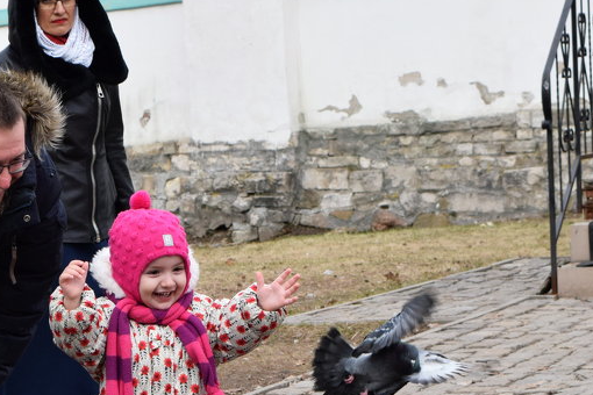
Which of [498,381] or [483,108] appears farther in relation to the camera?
[483,108]

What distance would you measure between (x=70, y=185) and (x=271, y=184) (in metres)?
12.3

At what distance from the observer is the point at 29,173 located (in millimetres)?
4356

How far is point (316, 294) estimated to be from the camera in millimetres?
13131

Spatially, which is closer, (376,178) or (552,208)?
(552,208)

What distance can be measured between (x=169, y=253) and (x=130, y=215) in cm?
17

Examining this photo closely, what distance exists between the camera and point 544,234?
16.6 metres

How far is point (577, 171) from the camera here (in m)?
13.2

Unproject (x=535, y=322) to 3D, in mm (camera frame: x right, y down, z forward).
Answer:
(1586, 836, 10853)

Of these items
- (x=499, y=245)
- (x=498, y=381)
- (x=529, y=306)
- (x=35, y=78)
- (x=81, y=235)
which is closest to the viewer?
(x=35, y=78)

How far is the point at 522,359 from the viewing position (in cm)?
938

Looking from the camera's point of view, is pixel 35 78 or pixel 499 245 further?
pixel 499 245

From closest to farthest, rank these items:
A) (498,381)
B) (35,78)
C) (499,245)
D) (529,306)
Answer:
(35,78), (498,381), (529,306), (499,245)

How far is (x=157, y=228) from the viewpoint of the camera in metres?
4.64

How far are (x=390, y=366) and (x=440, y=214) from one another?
42.4 feet

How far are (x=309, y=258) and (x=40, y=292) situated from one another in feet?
37.3

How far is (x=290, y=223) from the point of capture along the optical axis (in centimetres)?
1898

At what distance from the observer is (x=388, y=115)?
60.3 feet

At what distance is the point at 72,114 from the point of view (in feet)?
20.8

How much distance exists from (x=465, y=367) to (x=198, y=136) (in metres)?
12.7

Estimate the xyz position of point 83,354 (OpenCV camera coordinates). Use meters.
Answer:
(-0.63, 0.46, 4.69)

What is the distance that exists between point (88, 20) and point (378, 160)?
12285 millimetres

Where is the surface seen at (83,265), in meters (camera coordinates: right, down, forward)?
(-0.63, 0.20, 4.69)
